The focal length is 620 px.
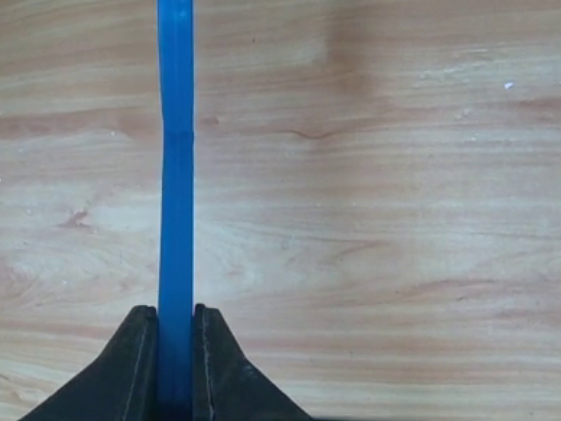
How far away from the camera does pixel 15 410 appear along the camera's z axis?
1.393 feet

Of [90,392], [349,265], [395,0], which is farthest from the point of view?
[349,265]

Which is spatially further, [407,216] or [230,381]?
[407,216]

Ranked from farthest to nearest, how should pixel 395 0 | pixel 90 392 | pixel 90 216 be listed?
1. pixel 90 216
2. pixel 395 0
3. pixel 90 392

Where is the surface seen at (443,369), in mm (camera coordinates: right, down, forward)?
(89, 90, 364)

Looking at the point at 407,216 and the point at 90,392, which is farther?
the point at 407,216

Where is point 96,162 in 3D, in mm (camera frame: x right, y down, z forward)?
(-117, -30, 383)

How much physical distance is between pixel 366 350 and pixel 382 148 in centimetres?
11.6

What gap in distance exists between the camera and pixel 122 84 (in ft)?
1.219

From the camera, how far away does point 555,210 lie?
1.117 feet

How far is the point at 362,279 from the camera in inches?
14.33

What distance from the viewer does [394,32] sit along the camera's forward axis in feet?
1.118

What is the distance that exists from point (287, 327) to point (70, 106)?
0.193 m

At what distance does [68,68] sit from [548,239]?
288 millimetres

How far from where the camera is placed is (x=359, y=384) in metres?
0.374

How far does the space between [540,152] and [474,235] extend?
0.051 m

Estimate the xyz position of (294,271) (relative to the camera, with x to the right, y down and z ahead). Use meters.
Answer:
(0.007, 0.036, 0.370)

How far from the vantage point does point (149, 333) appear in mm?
117

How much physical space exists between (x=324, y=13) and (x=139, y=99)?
116 millimetres

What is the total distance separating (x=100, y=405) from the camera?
0.081 meters

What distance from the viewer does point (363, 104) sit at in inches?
13.75

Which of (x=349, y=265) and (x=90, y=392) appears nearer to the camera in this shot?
(x=90, y=392)

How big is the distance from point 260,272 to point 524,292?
141mm
